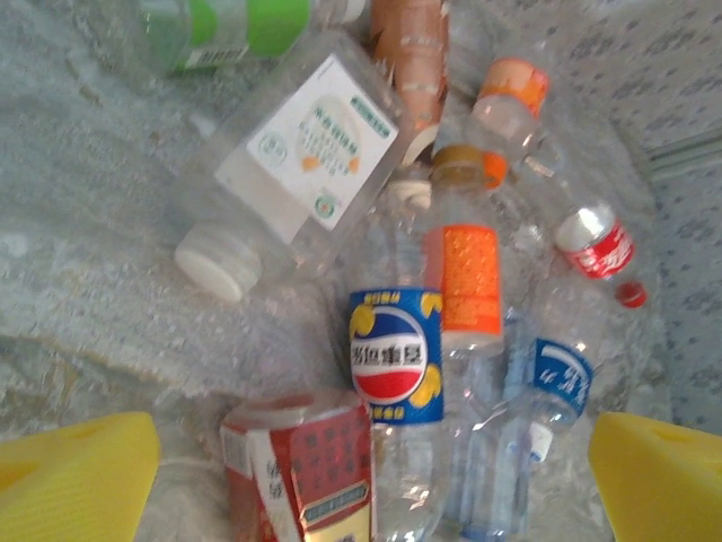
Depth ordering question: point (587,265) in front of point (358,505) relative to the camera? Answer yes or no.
No.

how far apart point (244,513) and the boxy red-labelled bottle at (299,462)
4.5 centimeters.

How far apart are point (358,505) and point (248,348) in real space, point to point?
10.2 centimeters.

